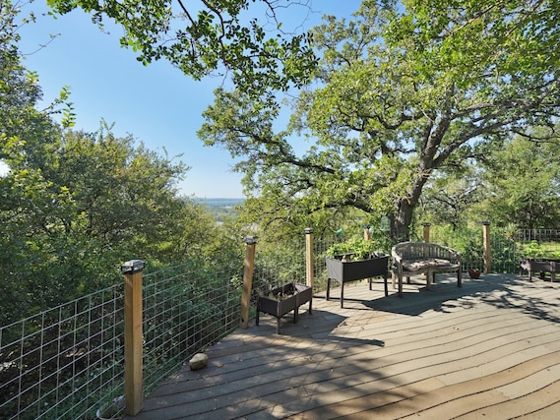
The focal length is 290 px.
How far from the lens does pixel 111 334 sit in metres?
4.32

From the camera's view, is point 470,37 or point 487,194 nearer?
point 470,37

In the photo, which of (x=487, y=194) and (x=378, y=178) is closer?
(x=378, y=178)

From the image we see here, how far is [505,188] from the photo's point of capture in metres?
14.7

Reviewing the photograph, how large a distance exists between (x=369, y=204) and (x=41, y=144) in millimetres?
7643

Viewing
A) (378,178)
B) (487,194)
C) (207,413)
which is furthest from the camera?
(487,194)

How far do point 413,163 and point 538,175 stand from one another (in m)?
11.3

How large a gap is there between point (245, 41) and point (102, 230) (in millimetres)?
7166

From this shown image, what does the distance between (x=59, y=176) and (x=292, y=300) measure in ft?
22.6

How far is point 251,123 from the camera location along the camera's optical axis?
8588 mm

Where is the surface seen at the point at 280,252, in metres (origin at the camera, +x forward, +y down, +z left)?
(4.47, 0.66, -0.01)

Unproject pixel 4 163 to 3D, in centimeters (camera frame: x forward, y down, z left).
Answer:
(531, -82, 485)

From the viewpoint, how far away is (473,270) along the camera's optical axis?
5.33 m

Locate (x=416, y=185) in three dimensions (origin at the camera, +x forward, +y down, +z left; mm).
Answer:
(7006, -617, -3429)

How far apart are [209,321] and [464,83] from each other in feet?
18.1

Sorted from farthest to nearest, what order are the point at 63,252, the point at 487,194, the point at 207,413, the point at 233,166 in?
the point at 487,194, the point at 233,166, the point at 63,252, the point at 207,413

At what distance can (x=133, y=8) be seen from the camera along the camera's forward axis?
11.4 ft

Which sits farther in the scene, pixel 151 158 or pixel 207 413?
pixel 151 158

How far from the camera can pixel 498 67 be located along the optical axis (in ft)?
15.8

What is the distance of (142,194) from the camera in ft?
31.8

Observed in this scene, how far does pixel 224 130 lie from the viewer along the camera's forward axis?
865 cm

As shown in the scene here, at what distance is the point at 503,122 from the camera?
5.88 metres

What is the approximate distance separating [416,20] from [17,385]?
26.4 feet
